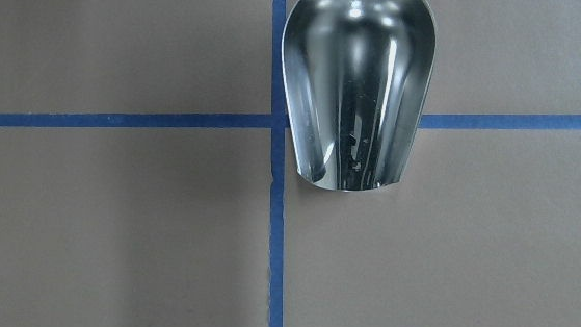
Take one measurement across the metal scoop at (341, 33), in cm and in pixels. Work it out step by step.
Actual span ≈ 9.4 cm
Endpoints: (283, 33), (434, 33)
Span in pixels = 434 - 283 = 151 px
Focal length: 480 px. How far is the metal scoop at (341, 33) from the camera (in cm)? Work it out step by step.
Depth = focal length * actual span / span in pixels = 480 * 9.4 / 151 = 29.9 cm
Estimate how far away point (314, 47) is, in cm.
31.3
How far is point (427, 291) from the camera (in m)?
0.338
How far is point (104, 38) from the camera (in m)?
0.365
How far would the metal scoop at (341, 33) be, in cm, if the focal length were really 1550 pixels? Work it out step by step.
Depth = focal length * actual span / span in pixels = 1550 * 9.4 / 151 = 96.5 cm
